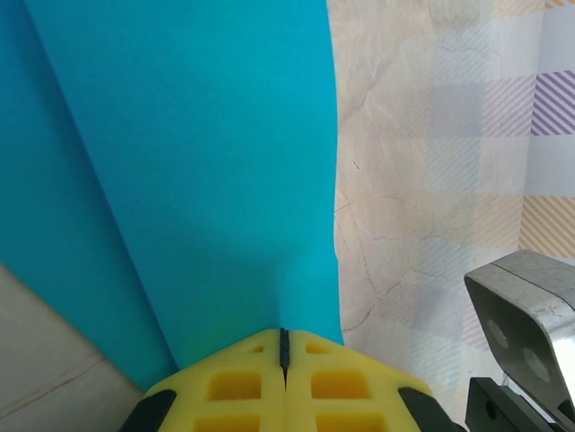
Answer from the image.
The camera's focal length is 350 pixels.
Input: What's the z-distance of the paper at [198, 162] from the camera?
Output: Estimated at 0.074 metres.
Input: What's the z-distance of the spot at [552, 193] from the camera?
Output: Estimated at 0.499 metres.
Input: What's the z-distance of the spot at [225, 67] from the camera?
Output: Estimated at 0.076 metres.
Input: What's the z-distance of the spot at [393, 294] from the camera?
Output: Estimated at 0.162 metres.
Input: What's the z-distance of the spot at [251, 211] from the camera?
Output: Estimated at 0.086 metres.
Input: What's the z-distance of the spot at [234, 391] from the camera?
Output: Estimated at 0.072 metres.
